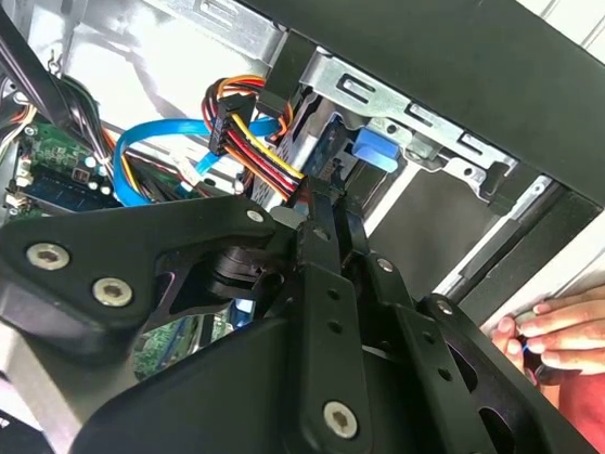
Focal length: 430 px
(1) What's the spatial distance between the spot at 262,357 and the spot at 286,78?
A: 8.9 centimeters
B: 16.7 centimeters
C: 31.5 centimeters
Solution: A
(2) What is the depth value of the spot at 300,29?
A: 7.2 centimeters
B: 4.3 centimeters
C: 12.2 centimeters
D: 20.6 centimeters
Solution: C
(3) From where this photo was taken, how far away is the spot at 60,368?
A: 3.1 centimeters
B: 6.7 centimeters
C: 14.4 centimeters
D: 1.4 centimeters
Solution: B
(4) Which one is less deep in the scene, the spot at 62,30 or the spot at 286,78?
A: the spot at 286,78
B: the spot at 62,30
Solution: A
(5) Looking at this photo, what's the depth of the spot at 437,173?
A: 51.0 centimeters
B: 25.8 centimeters
Solution: B
(6) Do you think the spot at 262,357 or the spot at 588,68 is closer to the camera?
A: the spot at 262,357
B: the spot at 588,68
Solution: A
(7) How far apart, point to point, are the spot at 60,368 and the spot at 588,68?
A: 24.2 centimeters
B: 37.1 centimeters
C: 15.8 centimeters
Solution: C
(8) Can you measure the spot at 437,173 to the spot at 300,29?
A: 7.8 centimeters
B: 16.1 centimeters
Solution: B
